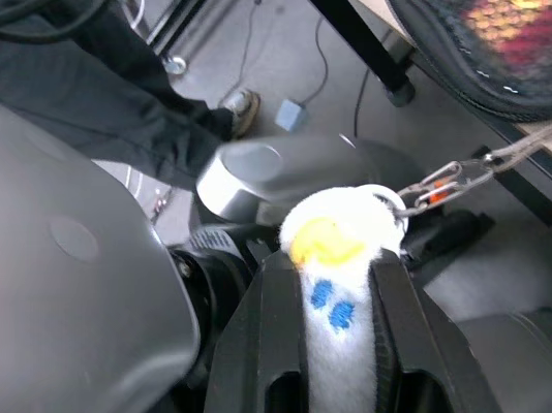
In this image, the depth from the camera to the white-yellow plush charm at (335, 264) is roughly 0.079 m.
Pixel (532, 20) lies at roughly 0.161 m from the camera.
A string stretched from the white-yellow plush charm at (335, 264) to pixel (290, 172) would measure 0.271 m.
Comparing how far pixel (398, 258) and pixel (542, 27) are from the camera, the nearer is pixel (398, 258).
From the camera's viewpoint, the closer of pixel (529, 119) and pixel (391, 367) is pixel (391, 367).
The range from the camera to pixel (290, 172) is 0.347 m.
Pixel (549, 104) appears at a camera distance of 0.150 m.
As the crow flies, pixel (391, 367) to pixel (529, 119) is 0.137 m.
